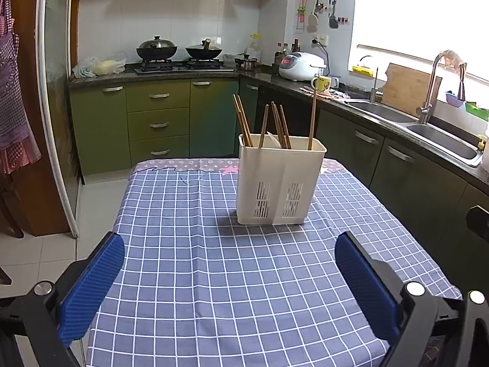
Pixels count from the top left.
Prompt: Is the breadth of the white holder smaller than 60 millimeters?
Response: No

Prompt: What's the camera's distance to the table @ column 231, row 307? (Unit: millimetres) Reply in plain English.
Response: Relative to the camera, the table sits at a depth of 307 millimeters.

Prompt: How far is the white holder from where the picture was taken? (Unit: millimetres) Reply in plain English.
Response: The photo places the white holder at a depth of 423 millimeters.

